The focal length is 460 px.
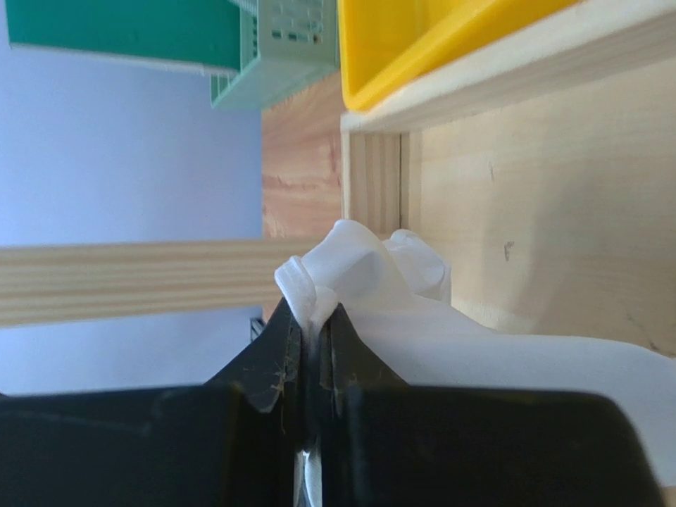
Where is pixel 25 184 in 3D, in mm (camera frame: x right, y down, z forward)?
(-518, -115, 723)

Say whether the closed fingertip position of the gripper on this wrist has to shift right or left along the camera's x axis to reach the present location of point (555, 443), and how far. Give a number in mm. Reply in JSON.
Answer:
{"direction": "right", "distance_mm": 23}

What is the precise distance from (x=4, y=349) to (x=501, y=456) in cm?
94.3

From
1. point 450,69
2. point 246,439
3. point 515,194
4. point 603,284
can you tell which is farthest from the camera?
point 515,194

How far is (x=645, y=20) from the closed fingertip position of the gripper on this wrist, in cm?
14.4

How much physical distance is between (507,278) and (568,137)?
86 mm

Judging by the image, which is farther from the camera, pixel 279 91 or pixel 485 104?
pixel 279 91

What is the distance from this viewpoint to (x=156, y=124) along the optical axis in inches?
30.91

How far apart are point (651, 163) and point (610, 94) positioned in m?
0.038

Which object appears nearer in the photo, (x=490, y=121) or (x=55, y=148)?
(x=490, y=121)

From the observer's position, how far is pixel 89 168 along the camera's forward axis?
75.5 centimetres

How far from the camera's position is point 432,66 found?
254 mm

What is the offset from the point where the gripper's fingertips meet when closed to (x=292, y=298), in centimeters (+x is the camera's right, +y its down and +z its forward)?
(-0.5, -0.4, -2.3)

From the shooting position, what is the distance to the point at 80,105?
2.411 feet

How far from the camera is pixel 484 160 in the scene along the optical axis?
288 mm

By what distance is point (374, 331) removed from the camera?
145 millimetres

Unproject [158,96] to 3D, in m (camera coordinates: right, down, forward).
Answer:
(-0.316, -0.276, 0.778)

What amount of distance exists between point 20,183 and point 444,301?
2.621 ft

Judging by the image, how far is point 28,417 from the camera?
0.032 meters

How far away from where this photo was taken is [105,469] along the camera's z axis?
3.0 cm

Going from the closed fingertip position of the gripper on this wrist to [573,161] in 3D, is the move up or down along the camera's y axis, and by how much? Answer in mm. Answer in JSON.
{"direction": "up", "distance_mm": 62}

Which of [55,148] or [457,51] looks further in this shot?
[55,148]

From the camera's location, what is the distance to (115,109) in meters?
0.756

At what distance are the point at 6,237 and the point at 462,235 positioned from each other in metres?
0.759

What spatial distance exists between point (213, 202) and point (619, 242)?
2.411 feet

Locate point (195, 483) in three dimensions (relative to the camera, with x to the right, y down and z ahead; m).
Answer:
(-0.010, 0.016, 0.030)

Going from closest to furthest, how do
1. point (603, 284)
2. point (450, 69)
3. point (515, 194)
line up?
point (603, 284)
point (450, 69)
point (515, 194)
